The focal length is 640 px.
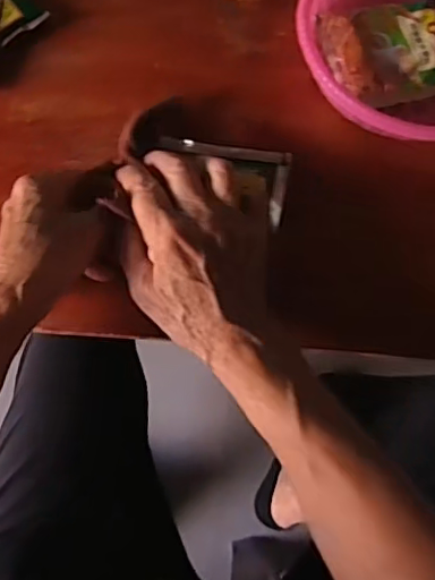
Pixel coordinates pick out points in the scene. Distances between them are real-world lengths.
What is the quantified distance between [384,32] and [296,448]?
31.1 centimetres

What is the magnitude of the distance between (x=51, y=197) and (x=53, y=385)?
0.716 feet

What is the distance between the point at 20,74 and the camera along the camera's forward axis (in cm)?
45.4

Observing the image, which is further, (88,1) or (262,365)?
(88,1)

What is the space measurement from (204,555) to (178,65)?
0.656 m

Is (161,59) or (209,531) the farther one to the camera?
(209,531)

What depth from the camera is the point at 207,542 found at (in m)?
0.898

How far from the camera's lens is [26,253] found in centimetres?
35.7

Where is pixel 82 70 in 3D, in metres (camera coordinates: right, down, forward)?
(-0.104, -0.166, 0.460)

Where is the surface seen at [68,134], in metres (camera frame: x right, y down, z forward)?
(-0.110, -0.115, 0.453)

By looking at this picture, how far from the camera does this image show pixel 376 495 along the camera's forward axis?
0.341 metres

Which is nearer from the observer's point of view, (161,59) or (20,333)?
(20,333)

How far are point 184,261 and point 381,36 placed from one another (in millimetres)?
250

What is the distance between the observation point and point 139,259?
15.03 inches

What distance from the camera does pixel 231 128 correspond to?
0.466 metres

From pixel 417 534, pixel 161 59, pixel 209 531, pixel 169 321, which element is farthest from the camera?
pixel 209 531

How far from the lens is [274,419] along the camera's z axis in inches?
14.14

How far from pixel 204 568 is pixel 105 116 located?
0.641 m

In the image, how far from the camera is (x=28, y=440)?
0.531 meters

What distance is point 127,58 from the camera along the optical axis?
463 millimetres

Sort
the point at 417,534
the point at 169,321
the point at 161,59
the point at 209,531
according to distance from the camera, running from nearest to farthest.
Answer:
1. the point at 417,534
2. the point at 169,321
3. the point at 161,59
4. the point at 209,531

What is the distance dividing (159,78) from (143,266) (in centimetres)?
16.7

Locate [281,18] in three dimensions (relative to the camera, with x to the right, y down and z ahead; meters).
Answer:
(0.052, -0.217, 0.483)
